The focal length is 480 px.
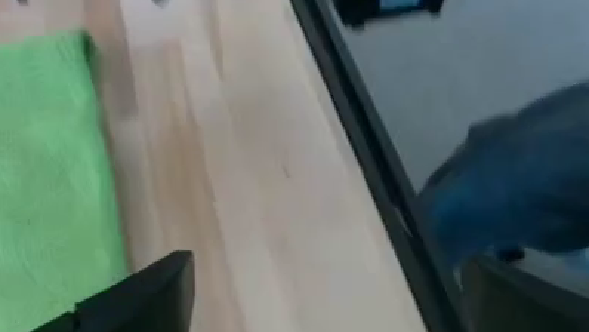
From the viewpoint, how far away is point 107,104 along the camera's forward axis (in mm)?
235

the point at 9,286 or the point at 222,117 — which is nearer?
the point at 9,286

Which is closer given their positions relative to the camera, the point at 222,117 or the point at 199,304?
the point at 199,304

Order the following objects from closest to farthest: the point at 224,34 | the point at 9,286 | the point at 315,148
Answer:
1. the point at 9,286
2. the point at 315,148
3. the point at 224,34

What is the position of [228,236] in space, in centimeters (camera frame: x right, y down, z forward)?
(-2.8, 3.0, 20.4)

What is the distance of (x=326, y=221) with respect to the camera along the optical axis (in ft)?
0.689

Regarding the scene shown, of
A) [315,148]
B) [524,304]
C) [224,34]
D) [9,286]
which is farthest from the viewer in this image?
[224,34]

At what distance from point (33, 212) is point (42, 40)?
4.01 inches

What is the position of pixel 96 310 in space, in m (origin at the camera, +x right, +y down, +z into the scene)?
(-0.031, 0.023, 0.074)

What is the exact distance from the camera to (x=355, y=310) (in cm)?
19.1

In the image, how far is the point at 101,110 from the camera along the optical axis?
23.3cm

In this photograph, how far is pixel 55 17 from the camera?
10.35 inches

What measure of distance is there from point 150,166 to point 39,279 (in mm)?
66

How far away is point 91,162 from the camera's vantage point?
218 mm

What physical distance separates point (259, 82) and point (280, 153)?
0.044 meters

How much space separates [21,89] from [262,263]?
5.92 inches

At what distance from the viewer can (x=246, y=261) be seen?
0.198 meters

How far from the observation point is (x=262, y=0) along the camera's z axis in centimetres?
27.8

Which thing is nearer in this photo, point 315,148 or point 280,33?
point 315,148

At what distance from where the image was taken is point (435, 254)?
0.203 meters

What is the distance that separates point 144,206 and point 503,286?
16.0 centimetres

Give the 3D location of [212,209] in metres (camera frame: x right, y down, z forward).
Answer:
(-0.036, 0.019, 0.209)
